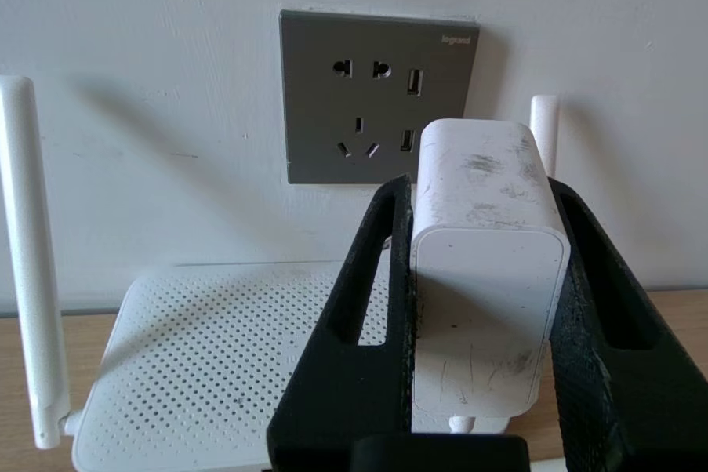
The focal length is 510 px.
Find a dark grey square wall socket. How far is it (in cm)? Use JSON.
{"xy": [336, 121], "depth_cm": 25.5}
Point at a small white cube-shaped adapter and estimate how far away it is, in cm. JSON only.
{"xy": [488, 241], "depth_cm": 9.2}
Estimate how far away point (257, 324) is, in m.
0.268
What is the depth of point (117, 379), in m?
0.241
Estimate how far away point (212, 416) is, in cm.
23.3
